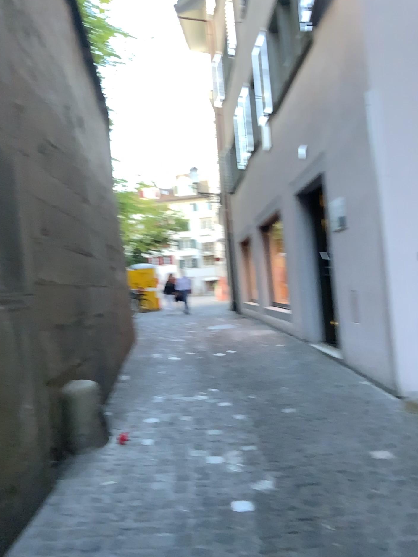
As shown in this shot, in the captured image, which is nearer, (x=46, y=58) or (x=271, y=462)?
(x=271, y=462)

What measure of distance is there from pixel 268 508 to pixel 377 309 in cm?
227

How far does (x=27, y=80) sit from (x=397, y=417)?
3487mm

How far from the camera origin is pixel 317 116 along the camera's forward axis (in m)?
4.43

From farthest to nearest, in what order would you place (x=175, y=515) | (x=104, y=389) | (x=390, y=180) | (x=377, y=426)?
(x=104, y=389)
(x=390, y=180)
(x=377, y=426)
(x=175, y=515)

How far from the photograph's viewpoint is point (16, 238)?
2.34 metres

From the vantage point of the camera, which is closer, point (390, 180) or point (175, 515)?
point (175, 515)

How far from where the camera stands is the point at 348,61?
3.97m

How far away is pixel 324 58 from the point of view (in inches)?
162

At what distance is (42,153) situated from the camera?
3.14 m

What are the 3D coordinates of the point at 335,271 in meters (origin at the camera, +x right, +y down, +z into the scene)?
(1.11, -0.06, 4.17)

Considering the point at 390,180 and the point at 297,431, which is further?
the point at 390,180

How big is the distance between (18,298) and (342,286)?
8.97 ft

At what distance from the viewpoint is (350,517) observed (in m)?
2.20

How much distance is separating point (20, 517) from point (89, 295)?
6.06ft

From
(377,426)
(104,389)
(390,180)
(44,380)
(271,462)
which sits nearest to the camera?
(44,380)

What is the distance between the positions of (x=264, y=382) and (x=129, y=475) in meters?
2.14

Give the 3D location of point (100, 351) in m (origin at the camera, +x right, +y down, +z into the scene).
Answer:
(-0.92, 0.62, 4.03)

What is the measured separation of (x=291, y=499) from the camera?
241 centimetres

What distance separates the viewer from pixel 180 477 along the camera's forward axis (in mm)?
2772

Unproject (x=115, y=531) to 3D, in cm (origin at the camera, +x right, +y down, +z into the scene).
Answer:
(-44, 119, 223)

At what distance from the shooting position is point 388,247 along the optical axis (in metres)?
4.00

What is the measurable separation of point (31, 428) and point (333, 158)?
3257mm
